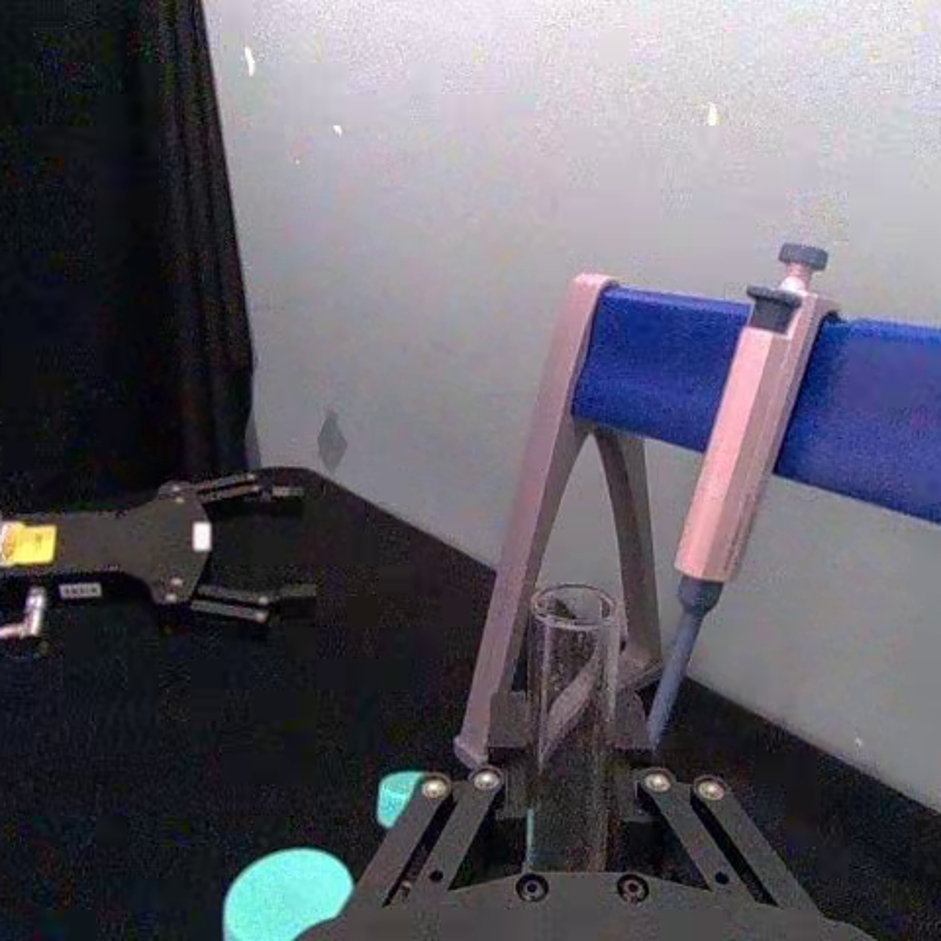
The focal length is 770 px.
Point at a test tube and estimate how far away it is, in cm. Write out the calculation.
Location: (571, 636)
Edge pixels: (533, 727), (611, 728)
Apparent span = sqrt((611 - 533)^2 + (728 - 727)^2) = 78 px
Actual span ≈ 1.4 cm
Distance from the camera = focal length * actual span / apparent span = 770 * 1.4 / 78 = 13.8 cm
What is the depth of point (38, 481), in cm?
91.6
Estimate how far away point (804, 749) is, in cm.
46.4
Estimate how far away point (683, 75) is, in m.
0.45
